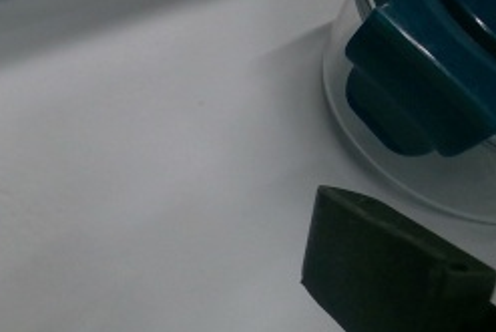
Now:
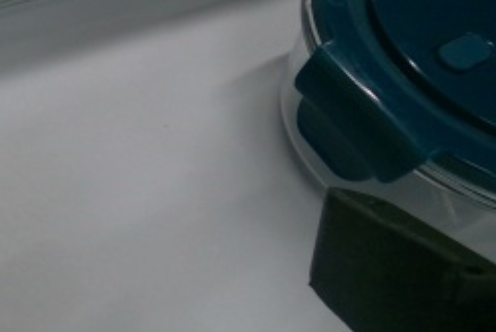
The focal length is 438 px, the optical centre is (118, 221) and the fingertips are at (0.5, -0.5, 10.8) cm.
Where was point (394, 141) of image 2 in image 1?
[462, 111]
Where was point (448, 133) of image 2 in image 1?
out of view
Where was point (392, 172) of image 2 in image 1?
[458, 144]
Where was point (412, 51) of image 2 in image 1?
[480, 10]
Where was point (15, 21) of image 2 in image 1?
out of view
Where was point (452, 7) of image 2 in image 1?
out of view
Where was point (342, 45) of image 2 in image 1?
[401, 6]
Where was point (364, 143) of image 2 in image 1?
[426, 114]
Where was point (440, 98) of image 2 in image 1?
out of view
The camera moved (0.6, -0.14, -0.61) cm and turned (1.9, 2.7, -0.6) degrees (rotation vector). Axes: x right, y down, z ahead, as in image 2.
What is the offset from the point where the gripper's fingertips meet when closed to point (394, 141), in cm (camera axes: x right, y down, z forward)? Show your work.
In image 1: (462, 111)
Lens distortion: small
Without the rotation = (462, 111) rotated by (-1.9, -2.7, 0.6) degrees = (428, 133)
Shift in x = 428 - 394 = 34 px
Pixels from centre = 428 - 118 = 310 px
Depth = (focal length * move right - pixels from centre * move ahead) / shift = (438 * 0.6 - 310 * (-0.61)) / 34 = (262.8 - (-189.1)) / 34 = 451.9 / 34 = 13.3 cm
Right of the camera = (x - centre x) * depth / focal length = (394 - 118) * 13.3 / 438 = 8.4 cm
Down from the camera = (y - centre y) * depth / focal length = (141 - 221) * 13.3 / 438 = -2.4 cm
Offset = (right, down, depth) - fingertips = (8.4, -2.4, 13.3) - (0.5, -0.5, 10.8) = (7.9, -1.9, 2.5) cm
Between the fingers? no
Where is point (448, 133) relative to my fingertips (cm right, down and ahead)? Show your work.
In image 1: out of view, so can't triangulate
Depth: about 13.2 cm
Right of the camera: about 10.1 cm
Down from the camera: about -2.7 cm
Offset = (right, down, depth) - fingertips = (10.1, -2.7, 13.2) - (0.5, -0.5, 10.8) = (9.6, -2.2, 2.4) cm
Between the fingers? no
